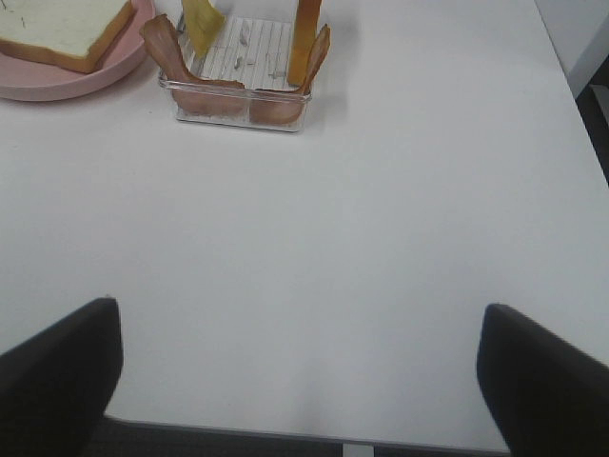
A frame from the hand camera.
In this image, the depth of pixel (348, 84) is roughly 48.8 cm.
From the viewpoint of this photo, pixel (598, 270) is 38.5 cm away.
The distance from the camera to pixel (595, 335) is 35.3 cm.
Comparing how far pixel (87, 198) and pixel (599, 174) are from the camera, the farther is pixel (599, 174).
In this image, the depth of pixel (201, 158) is roughly 41.7 cm.
